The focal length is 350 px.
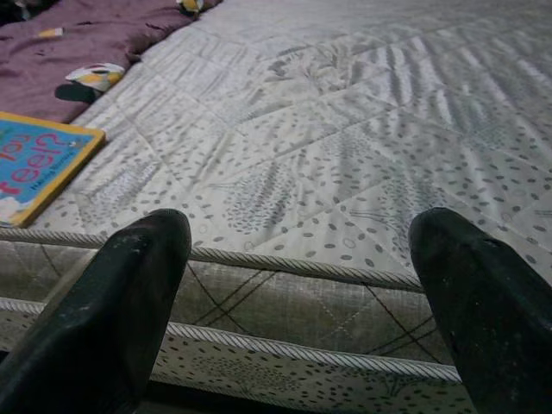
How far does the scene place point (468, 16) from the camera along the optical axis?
2.459 ft

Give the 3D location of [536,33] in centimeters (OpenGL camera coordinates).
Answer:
(47.6, 32.2, -64.8)

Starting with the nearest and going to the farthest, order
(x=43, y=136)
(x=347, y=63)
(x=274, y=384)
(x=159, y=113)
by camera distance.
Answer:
(x=274, y=384) → (x=43, y=136) → (x=159, y=113) → (x=347, y=63)

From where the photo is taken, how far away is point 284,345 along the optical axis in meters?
0.285

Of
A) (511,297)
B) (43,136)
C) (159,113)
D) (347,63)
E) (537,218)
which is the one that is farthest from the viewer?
(347,63)

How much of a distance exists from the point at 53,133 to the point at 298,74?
1.182 ft

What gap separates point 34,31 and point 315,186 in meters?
0.839

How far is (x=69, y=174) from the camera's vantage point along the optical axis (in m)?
0.392

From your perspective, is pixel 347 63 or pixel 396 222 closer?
pixel 396 222

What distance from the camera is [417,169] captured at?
0.355 metres

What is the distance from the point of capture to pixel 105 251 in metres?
0.070

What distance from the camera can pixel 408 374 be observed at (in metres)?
0.271

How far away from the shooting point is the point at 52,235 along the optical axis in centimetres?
32.4

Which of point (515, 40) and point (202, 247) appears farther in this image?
point (515, 40)

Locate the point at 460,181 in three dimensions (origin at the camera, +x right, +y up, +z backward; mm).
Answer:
(175, 25, -337)

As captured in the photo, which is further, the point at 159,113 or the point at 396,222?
the point at 159,113

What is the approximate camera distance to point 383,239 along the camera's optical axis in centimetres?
29.0

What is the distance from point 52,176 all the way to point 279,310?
297 mm

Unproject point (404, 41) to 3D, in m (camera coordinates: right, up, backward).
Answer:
(0.236, 0.309, -0.652)

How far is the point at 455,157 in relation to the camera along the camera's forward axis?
1.206 feet

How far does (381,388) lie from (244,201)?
206mm

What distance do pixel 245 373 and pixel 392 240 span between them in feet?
0.622

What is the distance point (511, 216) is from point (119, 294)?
1.077 feet
